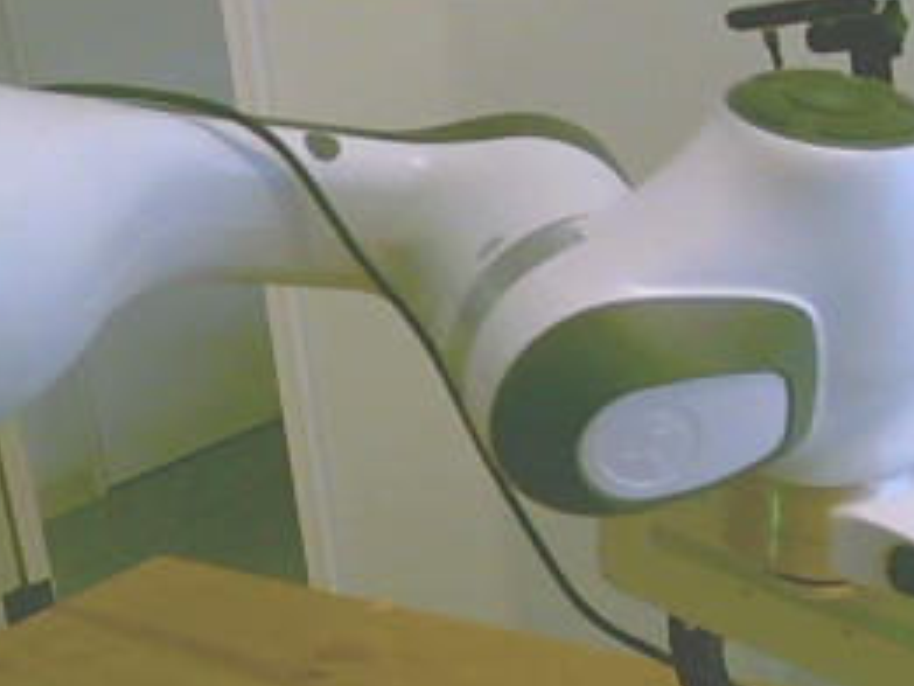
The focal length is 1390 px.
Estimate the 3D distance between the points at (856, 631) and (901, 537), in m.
0.075
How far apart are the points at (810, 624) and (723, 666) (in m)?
0.076
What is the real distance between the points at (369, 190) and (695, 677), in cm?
28.6
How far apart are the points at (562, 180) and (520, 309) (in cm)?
7.2
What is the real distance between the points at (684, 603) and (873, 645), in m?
0.087
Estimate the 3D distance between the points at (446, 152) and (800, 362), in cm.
15.9
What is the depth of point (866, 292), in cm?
44.6
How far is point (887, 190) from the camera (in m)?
0.430
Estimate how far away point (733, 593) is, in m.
0.587
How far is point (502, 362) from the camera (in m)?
0.446
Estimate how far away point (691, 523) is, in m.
0.581
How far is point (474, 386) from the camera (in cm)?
46.5
